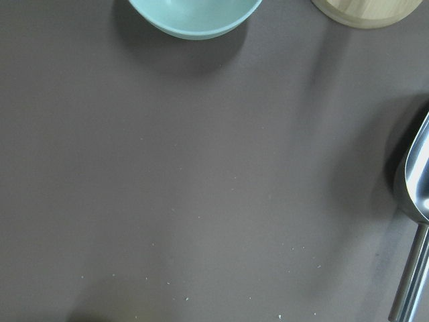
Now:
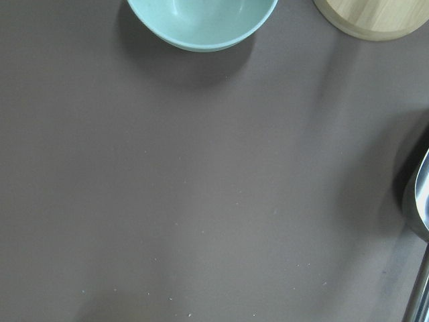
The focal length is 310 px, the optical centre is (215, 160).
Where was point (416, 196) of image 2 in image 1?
[406, 179]
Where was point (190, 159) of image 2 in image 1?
[186, 146]
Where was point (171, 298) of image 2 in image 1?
[169, 283]
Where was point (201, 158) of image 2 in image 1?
[196, 145]
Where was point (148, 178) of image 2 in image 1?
[145, 165]
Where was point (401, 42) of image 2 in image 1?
[391, 30]
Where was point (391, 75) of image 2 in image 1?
[381, 62]
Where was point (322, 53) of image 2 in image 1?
[314, 41]
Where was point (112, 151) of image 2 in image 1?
[110, 139]
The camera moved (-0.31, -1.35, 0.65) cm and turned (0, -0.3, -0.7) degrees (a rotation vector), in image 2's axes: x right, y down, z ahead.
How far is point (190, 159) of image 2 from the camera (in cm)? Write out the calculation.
Match in image 1: (186, 146)
Lens distortion: small
Corrected for the turn = (186, 146) rotated by (0, 0.3, 0.7) degrees = (188, 146)
Parallax in y = 146 - 159 = -13 px
Pixels from centre = 146 - 160 = -14 px
Depth = (focal length · move down - pixels from centre · move ahead) / parallax = (310 · (-1.35) - (-14) · 0.65) / (-13) = (-418.5 - (-9.1)) / (-13) = -409.4 / (-13) = 31.5 cm
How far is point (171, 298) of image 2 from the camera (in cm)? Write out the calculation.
Match in image 1: (169, 283)
Lens distortion: small
Corrected for the turn = (169, 283) rotated by (0, 0.3, 0.7) degrees = (169, 282)
Parallax in y = 282 - 298 = -16 px
Pixels from centre = 282 - 160 = 122 px
Depth = (focal length · move down - pixels from centre · move ahead) / parallax = (310 · (-1.35) - 122 · 0.65) / (-16) = (-418.5 - 79.3) / (-16) = -497.8 / (-16) = 31.1 cm
